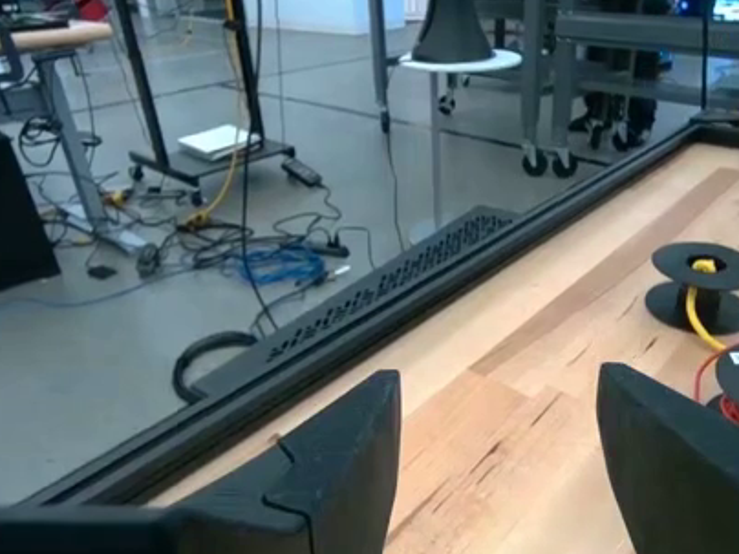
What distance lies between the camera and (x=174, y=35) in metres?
4.48

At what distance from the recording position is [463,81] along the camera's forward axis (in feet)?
13.53

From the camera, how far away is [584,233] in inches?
19.32

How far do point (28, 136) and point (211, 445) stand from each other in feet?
8.32

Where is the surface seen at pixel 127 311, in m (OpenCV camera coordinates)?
(-0.748, 0.111, 1.954)

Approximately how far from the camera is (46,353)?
1.79 m

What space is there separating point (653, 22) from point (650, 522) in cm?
250.1

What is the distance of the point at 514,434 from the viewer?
0.963 feet

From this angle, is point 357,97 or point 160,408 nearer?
point 160,408

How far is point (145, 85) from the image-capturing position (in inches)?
106.82

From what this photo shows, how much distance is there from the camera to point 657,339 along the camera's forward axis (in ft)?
1.15

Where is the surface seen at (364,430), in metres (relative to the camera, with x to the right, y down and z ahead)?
(0.000, 0.020, 0.079)

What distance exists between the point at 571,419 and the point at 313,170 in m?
2.73

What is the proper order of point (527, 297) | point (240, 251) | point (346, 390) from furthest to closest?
point (240, 251), point (527, 297), point (346, 390)

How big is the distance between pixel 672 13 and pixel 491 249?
93.45 inches

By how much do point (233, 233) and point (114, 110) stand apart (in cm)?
187.0

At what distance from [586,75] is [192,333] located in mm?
2004

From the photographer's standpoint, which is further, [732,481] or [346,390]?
[346,390]

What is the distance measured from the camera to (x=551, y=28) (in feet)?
8.27

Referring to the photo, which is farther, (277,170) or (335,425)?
(277,170)

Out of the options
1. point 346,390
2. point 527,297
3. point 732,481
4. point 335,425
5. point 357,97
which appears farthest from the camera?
point 357,97

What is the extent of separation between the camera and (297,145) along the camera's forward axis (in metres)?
3.40

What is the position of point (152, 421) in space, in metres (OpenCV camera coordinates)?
(-0.515, 0.349, 1.488)
